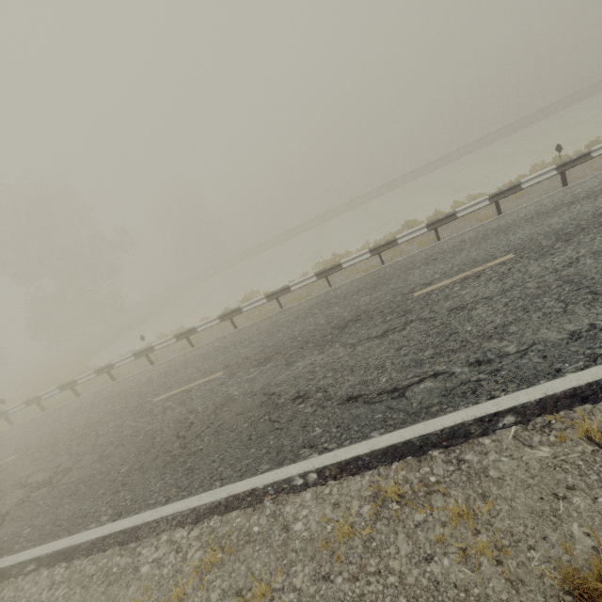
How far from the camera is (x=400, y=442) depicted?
375 cm

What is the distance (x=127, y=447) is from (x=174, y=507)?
2.90 metres

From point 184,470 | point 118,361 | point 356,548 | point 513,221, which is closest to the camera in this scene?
point 356,548

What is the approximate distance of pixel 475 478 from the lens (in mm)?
3123

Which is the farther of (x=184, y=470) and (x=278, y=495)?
(x=184, y=470)

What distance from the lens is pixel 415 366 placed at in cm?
479

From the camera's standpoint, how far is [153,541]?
423 cm

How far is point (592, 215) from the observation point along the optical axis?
6.55 m

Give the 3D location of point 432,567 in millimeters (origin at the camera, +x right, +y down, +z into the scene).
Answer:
(1149, 2334, 2635)

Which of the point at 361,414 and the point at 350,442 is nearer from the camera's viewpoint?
the point at 350,442

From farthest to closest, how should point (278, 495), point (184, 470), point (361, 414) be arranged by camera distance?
1. point (184, 470)
2. point (361, 414)
3. point (278, 495)

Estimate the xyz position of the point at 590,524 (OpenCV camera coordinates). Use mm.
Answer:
(2339, 1806, 2434)

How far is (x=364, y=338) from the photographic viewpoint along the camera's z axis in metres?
6.22

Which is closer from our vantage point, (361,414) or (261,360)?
(361,414)

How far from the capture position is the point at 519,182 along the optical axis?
30.3ft

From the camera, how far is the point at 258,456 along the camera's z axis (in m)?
4.60

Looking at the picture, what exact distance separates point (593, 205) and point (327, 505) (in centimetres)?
869

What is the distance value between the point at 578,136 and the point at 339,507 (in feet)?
86.0

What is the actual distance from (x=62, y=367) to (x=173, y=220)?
3261 centimetres

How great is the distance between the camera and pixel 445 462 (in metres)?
3.39
